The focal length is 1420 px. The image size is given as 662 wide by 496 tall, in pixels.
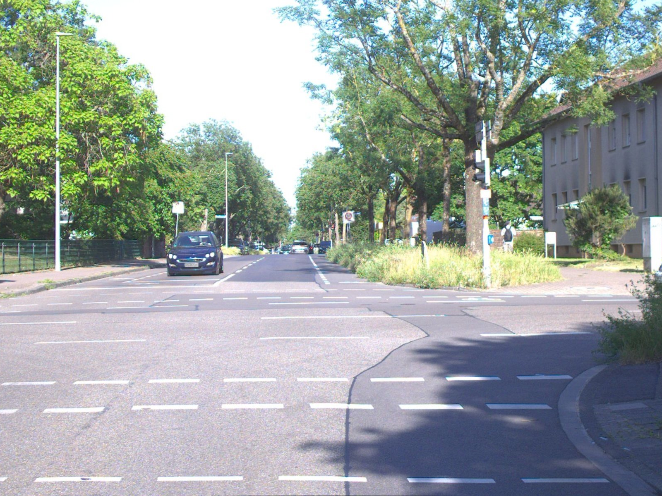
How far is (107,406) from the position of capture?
11796 mm

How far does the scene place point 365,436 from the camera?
10.1m

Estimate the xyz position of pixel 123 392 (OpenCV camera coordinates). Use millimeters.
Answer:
(-1861, 1286, 12705)

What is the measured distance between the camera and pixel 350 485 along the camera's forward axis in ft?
26.9

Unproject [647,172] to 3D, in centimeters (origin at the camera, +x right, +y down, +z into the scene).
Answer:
(1288, -307, 5778)

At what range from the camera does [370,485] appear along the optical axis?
8203mm

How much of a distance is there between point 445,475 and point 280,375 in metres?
5.58

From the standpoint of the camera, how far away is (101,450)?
9354 mm

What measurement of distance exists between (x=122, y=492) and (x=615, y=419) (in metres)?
4.53

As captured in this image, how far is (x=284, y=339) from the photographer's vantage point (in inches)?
732

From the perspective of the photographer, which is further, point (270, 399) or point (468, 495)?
point (270, 399)

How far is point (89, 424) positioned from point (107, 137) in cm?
4489

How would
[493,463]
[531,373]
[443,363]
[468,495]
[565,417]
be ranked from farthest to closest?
[443,363]
[531,373]
[565,417]
[493,463]
[468,495]

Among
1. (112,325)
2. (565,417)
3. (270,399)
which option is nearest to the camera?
(565,417)

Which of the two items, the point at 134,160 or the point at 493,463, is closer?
the point at 493,463

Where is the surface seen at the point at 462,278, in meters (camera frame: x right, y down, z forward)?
(3.10, 0.71, 33.33)

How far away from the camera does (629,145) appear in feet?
200

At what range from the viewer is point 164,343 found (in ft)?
59.2

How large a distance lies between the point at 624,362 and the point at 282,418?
5060 mm

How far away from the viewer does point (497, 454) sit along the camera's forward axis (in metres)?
9.34

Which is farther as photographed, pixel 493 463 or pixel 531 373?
pixel 531 373

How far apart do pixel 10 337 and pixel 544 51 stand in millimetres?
19209

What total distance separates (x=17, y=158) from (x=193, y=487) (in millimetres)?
49346
